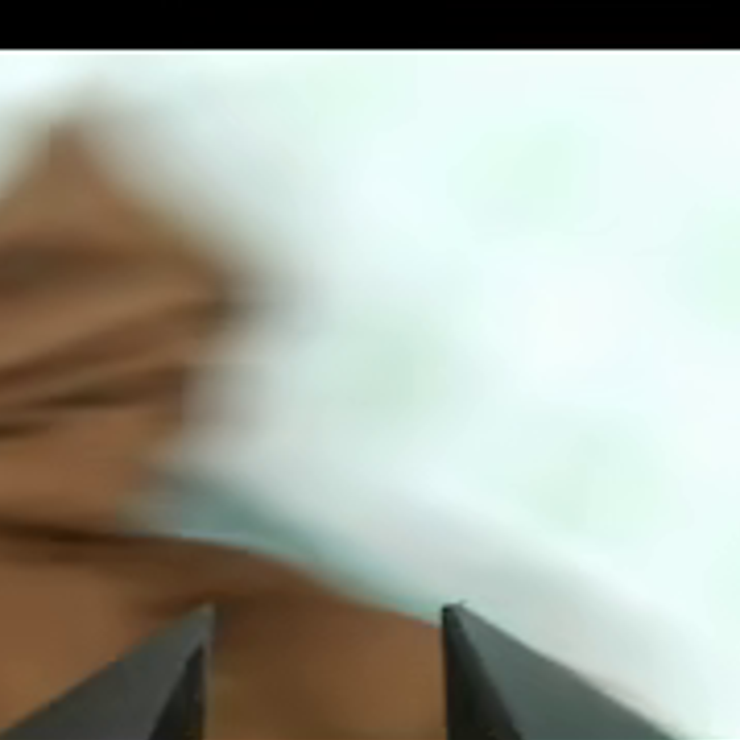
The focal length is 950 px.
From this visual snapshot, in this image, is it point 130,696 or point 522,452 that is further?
point 522,452

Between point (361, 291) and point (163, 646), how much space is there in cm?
18.2

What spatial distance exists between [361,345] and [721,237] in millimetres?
116

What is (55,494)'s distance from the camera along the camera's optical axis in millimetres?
309

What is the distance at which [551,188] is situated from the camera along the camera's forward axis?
0.30 meters

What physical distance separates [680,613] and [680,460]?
0.05 m

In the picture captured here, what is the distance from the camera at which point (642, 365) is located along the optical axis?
11.92 inches

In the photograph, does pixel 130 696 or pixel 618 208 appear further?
pixel 618 208

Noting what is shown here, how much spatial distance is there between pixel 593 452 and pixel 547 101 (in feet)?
0.36

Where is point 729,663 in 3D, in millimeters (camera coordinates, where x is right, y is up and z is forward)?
(114, -93, 302)

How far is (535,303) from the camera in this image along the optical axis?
31.1cm

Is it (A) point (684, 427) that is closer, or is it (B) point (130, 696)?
(B) point (130, 696)

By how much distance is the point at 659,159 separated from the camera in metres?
0.30

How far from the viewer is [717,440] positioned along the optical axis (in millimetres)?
298

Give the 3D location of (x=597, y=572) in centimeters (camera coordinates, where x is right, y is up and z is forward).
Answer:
(7.4, -6.6, 31.0)

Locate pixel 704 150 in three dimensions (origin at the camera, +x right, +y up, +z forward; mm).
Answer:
(98, 64, 293)

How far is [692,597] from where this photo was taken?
0.30 m

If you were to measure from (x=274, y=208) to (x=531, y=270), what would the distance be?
0.295 feet

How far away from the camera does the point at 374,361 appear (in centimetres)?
32.4

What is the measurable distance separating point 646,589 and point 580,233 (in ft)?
0.38

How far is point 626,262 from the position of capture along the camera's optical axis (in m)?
0.30
